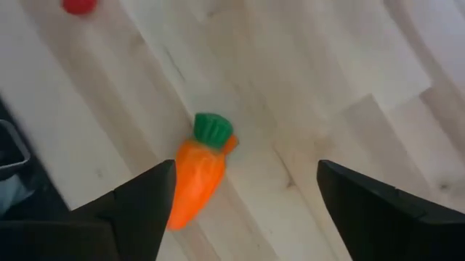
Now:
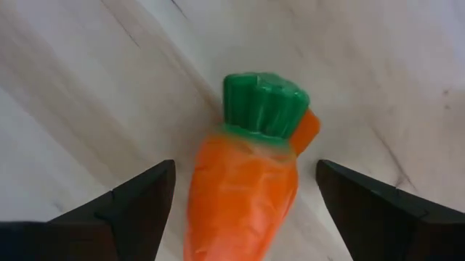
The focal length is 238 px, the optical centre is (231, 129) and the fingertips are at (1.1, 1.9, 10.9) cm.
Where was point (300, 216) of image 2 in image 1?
[230, 193]
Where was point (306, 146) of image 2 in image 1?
[230, 150]
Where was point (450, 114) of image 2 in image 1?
[317, 148]
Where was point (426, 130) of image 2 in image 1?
[304, 156]
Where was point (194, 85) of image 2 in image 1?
[182, 113]
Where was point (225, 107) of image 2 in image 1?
[194, 125]
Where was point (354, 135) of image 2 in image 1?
[264, 152]
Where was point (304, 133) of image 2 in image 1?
[229, 144]
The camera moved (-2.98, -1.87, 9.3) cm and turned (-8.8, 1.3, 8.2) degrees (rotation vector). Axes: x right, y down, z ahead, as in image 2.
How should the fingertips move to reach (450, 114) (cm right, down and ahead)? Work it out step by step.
Match in image 1: (317, 148)
Lens distortion: small
With the camera's turn undone = (317, 148) rotated by (8.8, -1.3, -8.2) degrees = (310, 99)
Disparity in x = 310 - 450 = -140 px
Pixels from centre = 310 - 231 = 79 px
Depth = (focal length × move right - pixels from centre × move ahead) / disparity = (238 × (-2.98) - 79 × 9.3) / (-140) = (-709.24 - 734.7) / (-140) = -1443.94 / (-140) = 10.3 cm
Right of the camera ≈ 9.7 cm
Down from the camera ≈ -0.7 cm
Offset = (right, down, depth) - fingertips = (9.7, -0.7, 10.3) - (1.1, 1.9, 10.9) = (8.6, -2.6, -0.6) cm
If I closed now, would that point be between the fingertips? no
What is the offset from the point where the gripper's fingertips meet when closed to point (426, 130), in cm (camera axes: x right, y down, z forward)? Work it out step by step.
Match in image 1: (304, 156)
Lens distortion: small
With the camera's turn undone = (304, 156) rotated by (8.8, -1.3, -8.2) degrees = (298, 109)
Disparity in x = 298 - 426 = -128 px
Pixels from centre = 298 - 231 = 67 px
Depth = (focal length × move right - pixels from centre × move ahead) / disparity = (238 × (-2.98) - 67 × 9.3) / (-128) = (-709.24 - 623.1) / (-128) = -1332.34 / (-128) = 10.4 cm
Right of the camera ≈ 8.7 cm
Down from the camera ≈ 0.0 cm
Offset = (right, down, depth) - fingertips = (8.7, 0.0, 10.4) - (1.1, 1.9, 10.9) = (7.6, -1.9, -0.5) cm
If I closed now, would that point be between the fingertips? no
